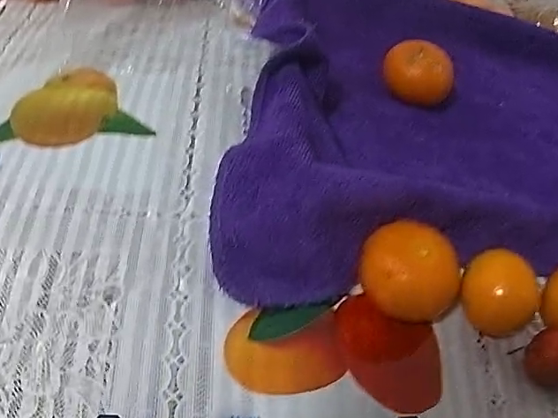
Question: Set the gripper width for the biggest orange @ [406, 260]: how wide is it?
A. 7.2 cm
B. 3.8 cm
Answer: B

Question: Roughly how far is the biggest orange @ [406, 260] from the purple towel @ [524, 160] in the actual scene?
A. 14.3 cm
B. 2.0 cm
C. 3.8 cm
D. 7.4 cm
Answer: A

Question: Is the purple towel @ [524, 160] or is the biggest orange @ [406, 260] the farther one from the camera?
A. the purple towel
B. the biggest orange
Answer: A

